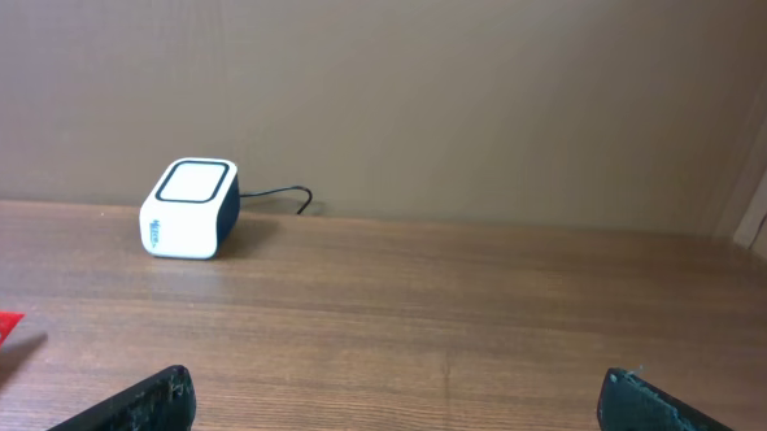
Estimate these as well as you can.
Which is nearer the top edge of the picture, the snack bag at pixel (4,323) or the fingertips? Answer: the snack bag at pixel (4,323)
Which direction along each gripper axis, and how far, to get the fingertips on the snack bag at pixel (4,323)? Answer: 32.1 cm left, 13.7 cm down, 20.4 cm forward
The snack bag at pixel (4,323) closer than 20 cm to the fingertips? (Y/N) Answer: N
